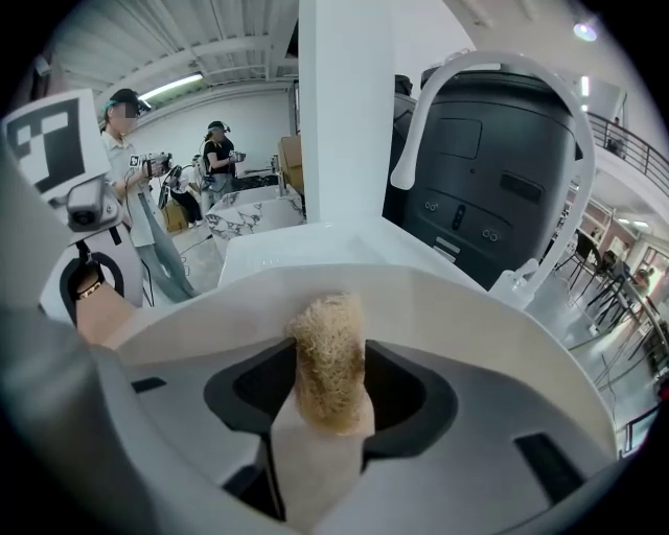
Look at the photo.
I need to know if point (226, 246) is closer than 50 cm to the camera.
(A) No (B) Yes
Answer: A
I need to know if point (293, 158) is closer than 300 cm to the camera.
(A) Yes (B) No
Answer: A
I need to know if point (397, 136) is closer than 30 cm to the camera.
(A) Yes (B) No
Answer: B
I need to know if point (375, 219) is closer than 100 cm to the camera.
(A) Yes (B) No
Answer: A
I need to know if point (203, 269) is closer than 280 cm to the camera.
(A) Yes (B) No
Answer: A
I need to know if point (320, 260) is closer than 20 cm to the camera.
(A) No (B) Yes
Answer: A
